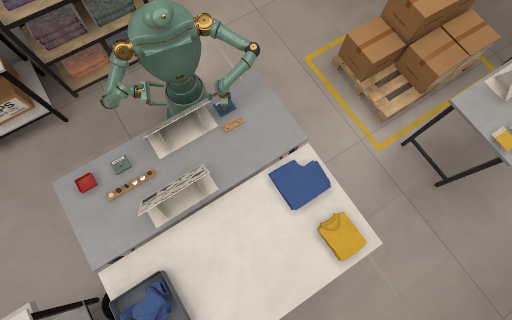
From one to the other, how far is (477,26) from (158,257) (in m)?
3.257

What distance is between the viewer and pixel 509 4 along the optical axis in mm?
3432

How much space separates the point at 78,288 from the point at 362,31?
3.207 metres

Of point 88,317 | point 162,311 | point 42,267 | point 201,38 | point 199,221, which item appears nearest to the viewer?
point 162,311

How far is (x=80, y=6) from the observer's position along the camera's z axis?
266.3 cm

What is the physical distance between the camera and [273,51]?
3183 millimetres

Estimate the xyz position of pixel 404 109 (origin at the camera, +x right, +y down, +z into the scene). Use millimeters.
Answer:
(1443, -491, 3008)

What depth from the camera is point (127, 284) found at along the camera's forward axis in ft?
5.712

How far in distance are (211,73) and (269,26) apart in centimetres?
82.7

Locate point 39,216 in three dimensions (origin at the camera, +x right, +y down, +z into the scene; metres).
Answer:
(-1.839, 0.480, 2.629)

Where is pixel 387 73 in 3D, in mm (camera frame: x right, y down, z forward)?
(1258, -828, 2961)

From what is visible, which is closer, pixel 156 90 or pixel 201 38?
pixel 156 90

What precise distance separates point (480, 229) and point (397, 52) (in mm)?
1698

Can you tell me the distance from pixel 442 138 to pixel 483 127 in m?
0.897

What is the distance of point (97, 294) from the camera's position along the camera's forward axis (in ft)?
8.048

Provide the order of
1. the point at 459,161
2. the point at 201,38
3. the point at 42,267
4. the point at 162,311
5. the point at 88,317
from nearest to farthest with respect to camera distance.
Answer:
the point at 162,311, the point at 88,317, the point at 42,267, the point at 459,161, the point at 201,38

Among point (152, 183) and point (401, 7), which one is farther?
point (401, 7)

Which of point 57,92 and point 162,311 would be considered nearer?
point 162,311

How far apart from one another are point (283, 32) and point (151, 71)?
1.812 m

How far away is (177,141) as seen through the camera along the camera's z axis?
195.2cm

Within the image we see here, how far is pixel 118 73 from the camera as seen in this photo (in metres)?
1.760

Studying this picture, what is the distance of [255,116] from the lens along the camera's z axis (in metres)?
2.019

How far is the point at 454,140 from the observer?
2.919 meters
